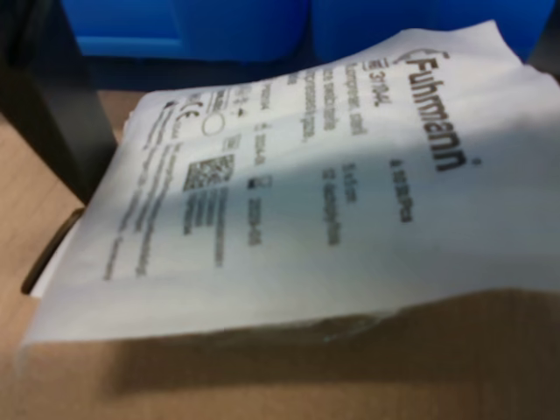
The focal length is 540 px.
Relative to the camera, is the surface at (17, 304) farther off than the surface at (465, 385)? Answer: yes
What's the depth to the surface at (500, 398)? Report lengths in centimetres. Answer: In camera coordinates, the surface at (500, 398) has a depth of 9.1 centimeters.
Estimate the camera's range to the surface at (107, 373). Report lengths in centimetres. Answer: Measured from the camera, the surface at (107, 373) is 10.0 centimeters away.
